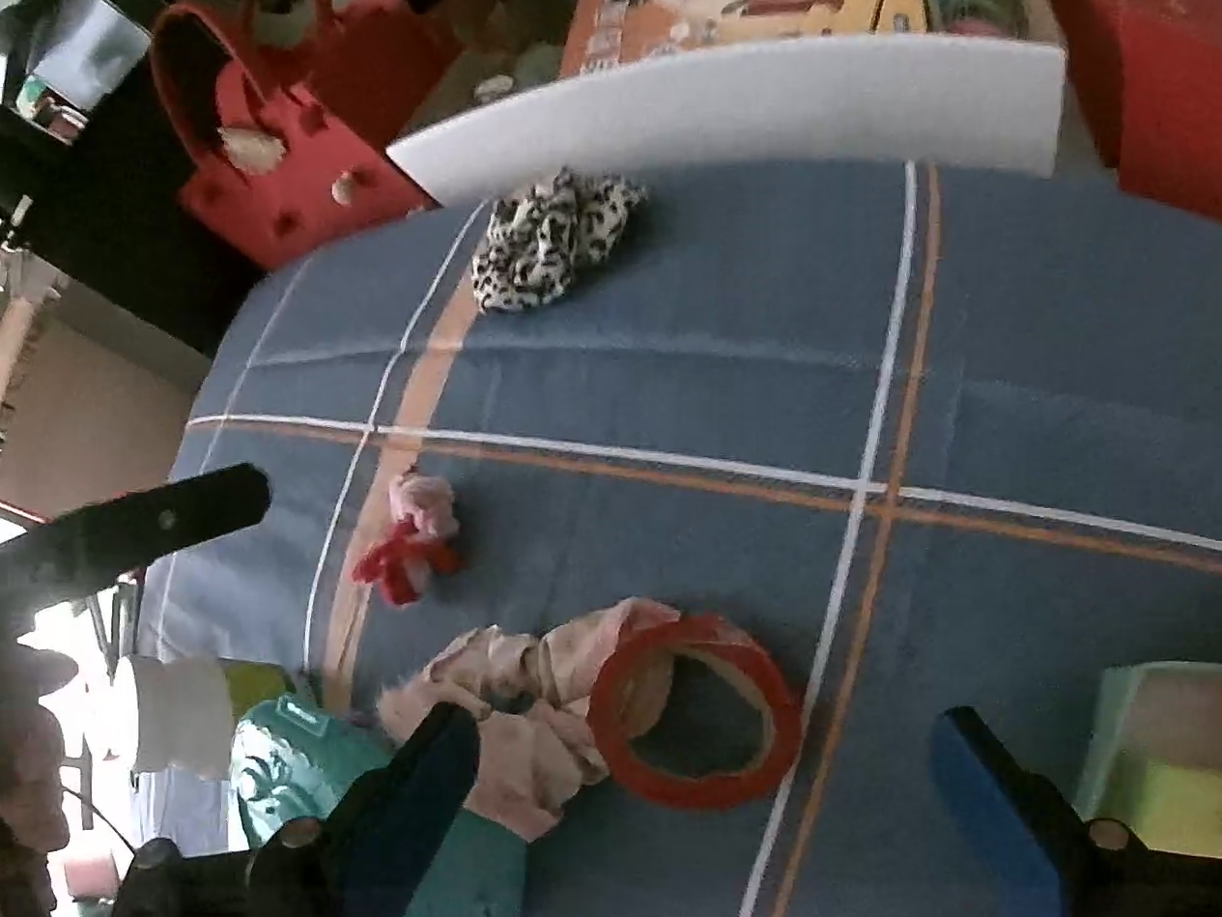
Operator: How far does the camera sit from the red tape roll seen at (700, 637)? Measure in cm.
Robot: 16.1 centimetres
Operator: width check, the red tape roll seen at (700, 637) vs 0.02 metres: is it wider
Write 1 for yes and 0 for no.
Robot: 1
